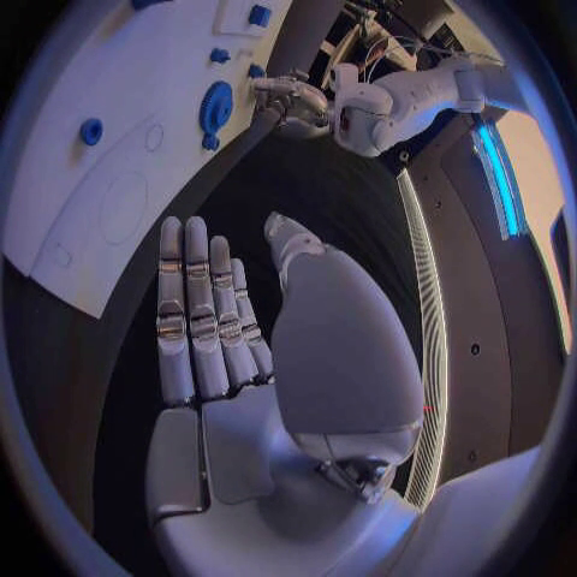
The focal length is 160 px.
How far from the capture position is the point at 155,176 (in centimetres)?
13.3

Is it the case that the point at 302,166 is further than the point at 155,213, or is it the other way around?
the point at 302,166

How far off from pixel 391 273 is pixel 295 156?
3.450 feet

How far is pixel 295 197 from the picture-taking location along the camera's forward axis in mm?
950

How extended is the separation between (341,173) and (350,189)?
152 millimetres

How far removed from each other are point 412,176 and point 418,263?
4.496 feet

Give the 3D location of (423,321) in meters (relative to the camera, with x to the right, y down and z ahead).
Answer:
(1.237, 0.236, 1.106)

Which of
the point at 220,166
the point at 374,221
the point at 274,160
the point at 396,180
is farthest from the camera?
the point at 396,180

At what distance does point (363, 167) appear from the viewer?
5.066 feet

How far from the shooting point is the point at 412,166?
183.1 centimetres

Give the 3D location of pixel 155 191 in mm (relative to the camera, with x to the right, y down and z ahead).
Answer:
(-155, -94, 146)

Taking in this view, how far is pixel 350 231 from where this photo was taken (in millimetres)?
1066

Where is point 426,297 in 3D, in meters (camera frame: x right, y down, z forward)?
(1.324, 0.069, 1.163)

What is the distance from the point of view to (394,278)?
3.740ft

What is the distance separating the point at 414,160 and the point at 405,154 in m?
0.164

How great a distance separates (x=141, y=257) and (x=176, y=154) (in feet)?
0.410

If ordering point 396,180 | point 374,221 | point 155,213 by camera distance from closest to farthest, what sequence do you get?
point 155,213, point 374,221, point 396,180

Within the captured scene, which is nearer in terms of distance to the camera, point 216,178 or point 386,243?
point 216,178

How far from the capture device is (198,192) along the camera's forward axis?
0.276 meters

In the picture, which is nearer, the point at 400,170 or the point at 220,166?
the point at 220,166

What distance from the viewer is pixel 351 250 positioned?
100.9 centimetres

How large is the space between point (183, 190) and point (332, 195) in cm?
112.1

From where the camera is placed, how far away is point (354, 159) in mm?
1510
